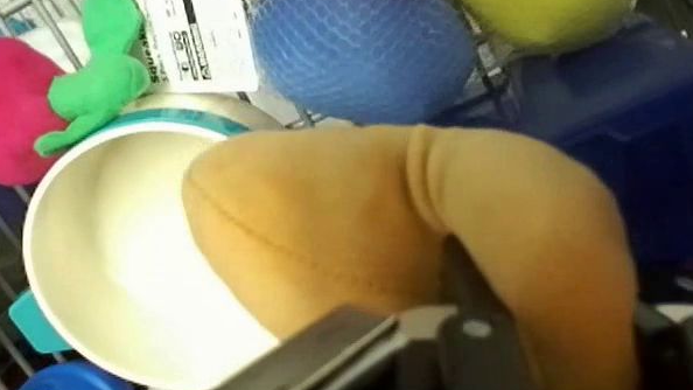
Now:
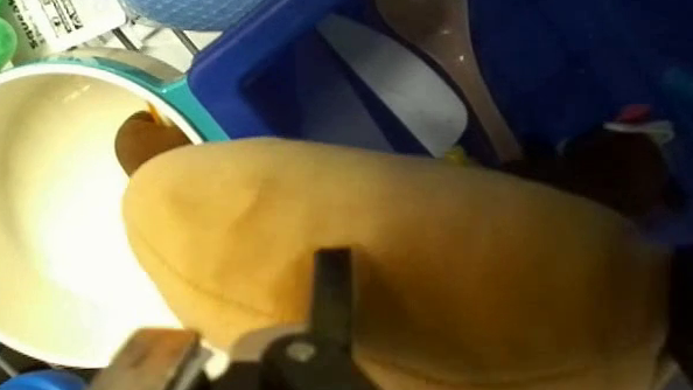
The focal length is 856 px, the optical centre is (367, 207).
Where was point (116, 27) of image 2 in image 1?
[244, 91]
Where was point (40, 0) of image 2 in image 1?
[173, 44]
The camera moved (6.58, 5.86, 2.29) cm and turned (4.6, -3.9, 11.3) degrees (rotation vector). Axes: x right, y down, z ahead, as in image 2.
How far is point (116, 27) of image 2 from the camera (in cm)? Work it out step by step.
Same point in image 1: (244, 91)
Lens distortion: small
Without the rotation = (244, 91) rotated by (-4.6, 3.9, -11.3) degrees = (290, 181)
Parallax in x = 290 - 116 = 174 px
Pixels from centre = 290 - 367 = -77 px
Depth = (focal length · move right - pixels from centre · move ahead) / parallax = (856 · 6.58 - (-77) · 2.29) / 174 = (5632.48 - (-176.33)) / 174 = 5808.81 / 174 = 33.4 cm
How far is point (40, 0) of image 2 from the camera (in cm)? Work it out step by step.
Same point in image 1: (173, 44)
Lens distortion: small
Without the rotation = (173, 44) rotated by (-4.6, 3.9, -11.3) degrees = (214, 150)
Parallax in x = 214 - 40 = 174 px
Pixels from centre = 214 - 367 = -153 px
Depth = (focal length · move right - pixels from centre · move ahead) / parallax = (856 · 6.58 - (-153) · 2.29) / 174 = (5632.48 - (-350.37)) / 174 = 5982.85 / 174 = 34.4 cm
